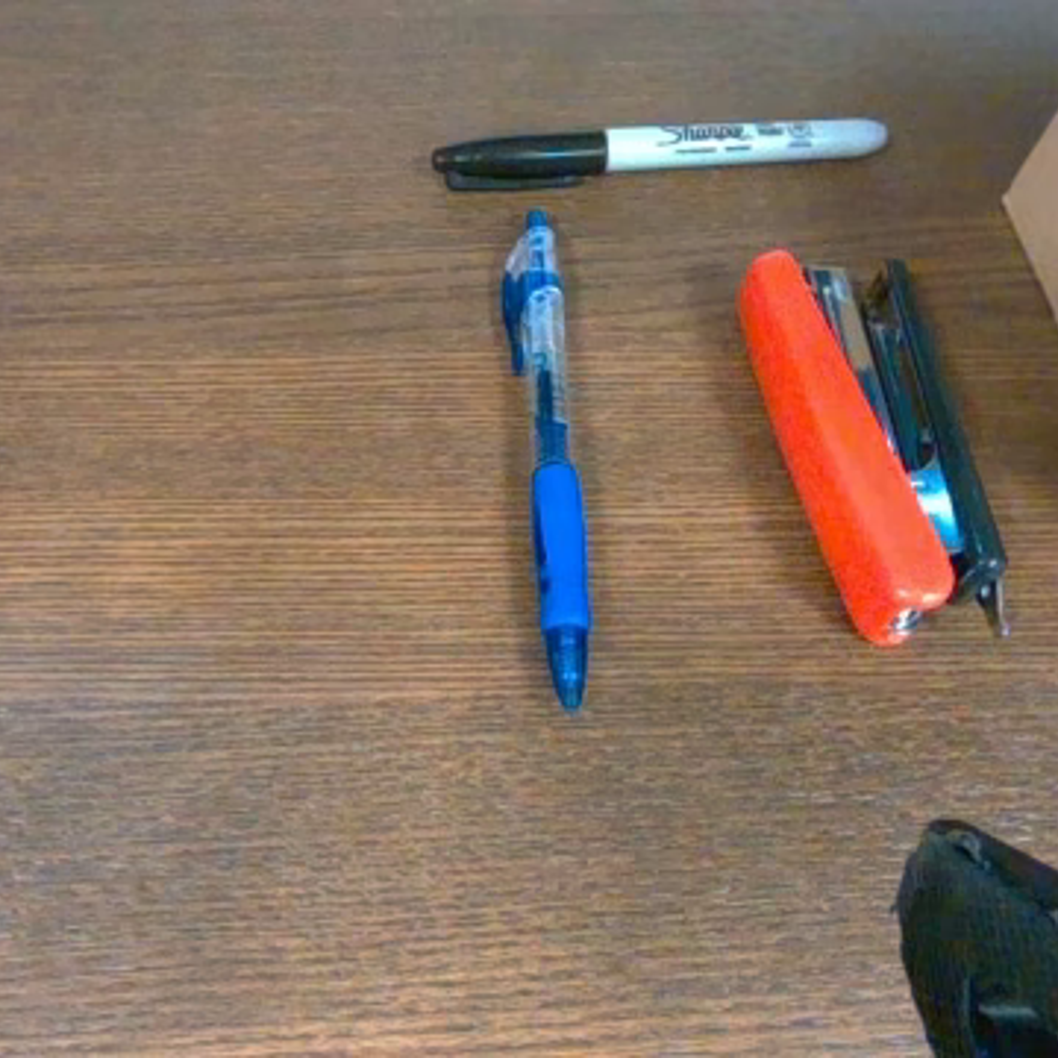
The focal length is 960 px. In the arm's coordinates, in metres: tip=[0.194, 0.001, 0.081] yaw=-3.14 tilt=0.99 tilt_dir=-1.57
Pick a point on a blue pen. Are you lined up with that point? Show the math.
Blue pen: pixel (536, 292)
Where the gripper would land if lowered straight down: (445, 973)
Error right in the image: about 0.022 m
Error up in the image: about 0.163 m
Image right, in the arm's axes = (cos(yaw), sin(yaw)) = (cos(-3.14), sin(-3.14)) = (-1.000, -0.002)
Image up, in the arm's axes = (-sin(yaw), cos(yaw)) = (0.002, -1.000)
Move = error right * image right + error up * image up = 0.022 * (-1.000, -0.002) + 0.163 * (0.002, -1.000) = (-0.022, -0.163) m
Goal = tip + move = (0.194, 0.001) + (-0.022, -0.163) = (0.172, -0.162) m
Distance to move = sqrt((-0.022)^2 + (-0.163)^2) = 0.164 m
Lined up (within 0.02 m)? 0.164 >= 0.02, so no
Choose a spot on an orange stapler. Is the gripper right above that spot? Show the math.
Orange stapler: pixel (862, 409)
Where the gripper would land if lowered straight down: (445, 973)
Error right in the image: about 0.094 m
Error up in the image: about 0.116 m
Image right, in the arm's axes = (cos(yaw), sin(yaw)) = (cos(-3.14), sin(-3.14)) = (-1.000, -0.002)
Image up, in the arm's axes = (-sin(yaw), cos(yaw)) = (0.002, -1.000)
Move = error right * image right + error up * image up = 0.094 * (-1.000, -0.002) + 0.116 * (0.002, -1.000) = (-0.094, -0.116) m
Goal = tip + move = (0.194, 0.001) + (-0.094, -0.116) = (0.100, -0.115) m
Distance to move = sqrt((-0.094)^2 + (-0.116)^2) = 0.149 m
Lined up (within 0.02 m)? 0.149 >= 0.02, so no
